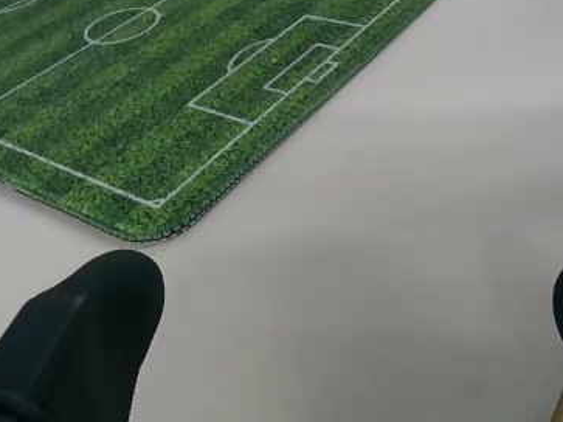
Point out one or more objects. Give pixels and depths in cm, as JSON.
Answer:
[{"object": "mat", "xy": [129, 64], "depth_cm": 24.7}]

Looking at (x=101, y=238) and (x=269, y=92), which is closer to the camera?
(x=101, y=238)

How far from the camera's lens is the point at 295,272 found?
0.482 ft

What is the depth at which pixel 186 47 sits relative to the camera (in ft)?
0.824

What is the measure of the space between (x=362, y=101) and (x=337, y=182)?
44 millimetres

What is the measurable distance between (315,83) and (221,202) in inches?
2.60

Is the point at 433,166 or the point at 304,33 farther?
the point at 304,33

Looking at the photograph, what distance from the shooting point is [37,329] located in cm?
7.3

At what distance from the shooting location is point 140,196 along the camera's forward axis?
17.8cm

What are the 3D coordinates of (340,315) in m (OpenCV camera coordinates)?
(0.013, 0.023, 0.135)

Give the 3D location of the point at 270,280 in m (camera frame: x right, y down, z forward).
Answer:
(-0.002, 0.017, 0.146)

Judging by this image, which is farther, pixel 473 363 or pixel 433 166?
pixel 433 166

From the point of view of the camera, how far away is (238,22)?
26.3 cm

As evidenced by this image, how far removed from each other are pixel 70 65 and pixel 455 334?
0.194m

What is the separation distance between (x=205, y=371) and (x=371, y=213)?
0.199 feet

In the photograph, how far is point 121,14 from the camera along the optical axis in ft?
0.947

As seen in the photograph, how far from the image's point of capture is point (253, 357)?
0.129 metres

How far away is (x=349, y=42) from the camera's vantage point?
234mm
